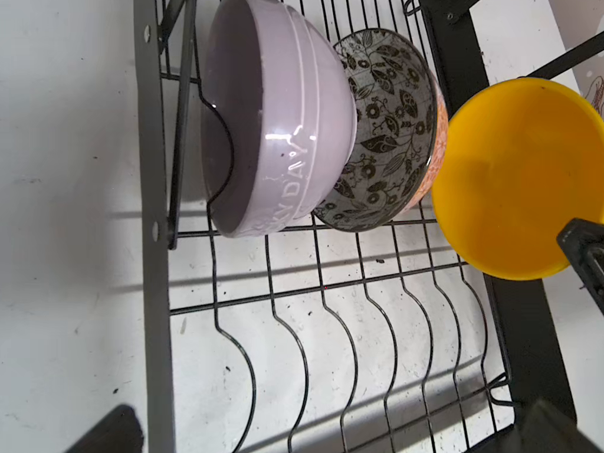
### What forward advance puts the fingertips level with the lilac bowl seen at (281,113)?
3.6 in.

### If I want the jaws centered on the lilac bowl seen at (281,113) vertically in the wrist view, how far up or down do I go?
1.7 in up.

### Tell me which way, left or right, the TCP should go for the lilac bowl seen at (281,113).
Left.

